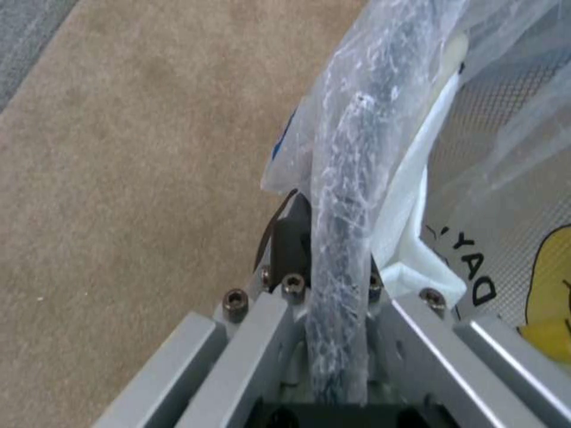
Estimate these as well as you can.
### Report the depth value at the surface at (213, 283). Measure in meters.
Looks like 0.383 m.

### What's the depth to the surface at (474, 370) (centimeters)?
Roughly 6.7 cm from the viewpoint.

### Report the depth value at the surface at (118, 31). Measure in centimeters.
49.5 cm, roughly.

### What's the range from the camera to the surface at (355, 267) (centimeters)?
Estimated at 9.4 cm.

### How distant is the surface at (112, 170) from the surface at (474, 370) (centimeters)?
Close to 45.7 cm.

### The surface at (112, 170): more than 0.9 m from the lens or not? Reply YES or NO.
NO

